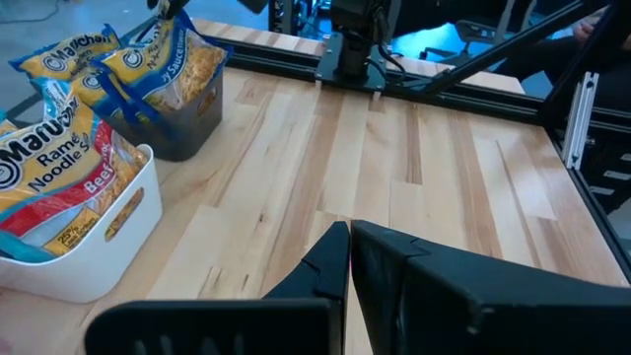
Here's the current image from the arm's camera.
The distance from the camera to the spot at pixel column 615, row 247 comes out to 392 mm.
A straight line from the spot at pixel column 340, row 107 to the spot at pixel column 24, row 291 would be 462 mm long.
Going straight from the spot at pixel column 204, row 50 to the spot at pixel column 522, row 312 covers 432 mm.
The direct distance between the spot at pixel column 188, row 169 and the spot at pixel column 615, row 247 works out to 546 mm.
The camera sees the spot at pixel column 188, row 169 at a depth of 413 mm.
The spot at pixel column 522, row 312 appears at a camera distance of 35 mm.
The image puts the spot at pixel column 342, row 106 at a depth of 555 mm.
